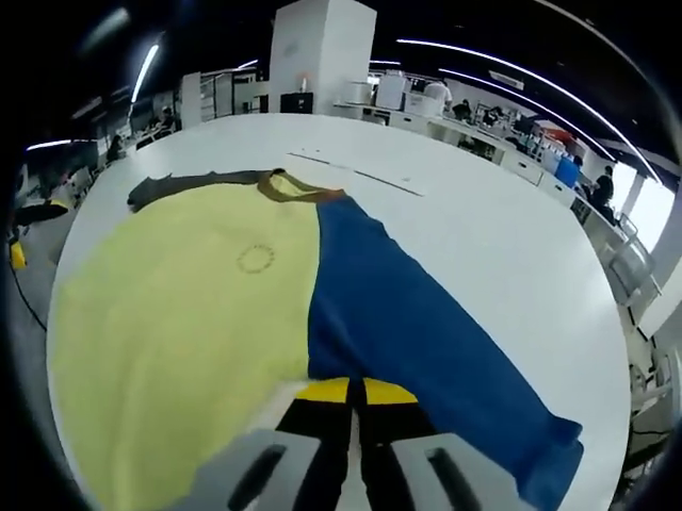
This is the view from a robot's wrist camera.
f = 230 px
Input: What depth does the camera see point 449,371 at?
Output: 0.123 m
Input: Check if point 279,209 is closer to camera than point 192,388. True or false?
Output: false
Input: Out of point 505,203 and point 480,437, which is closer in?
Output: point 480,437
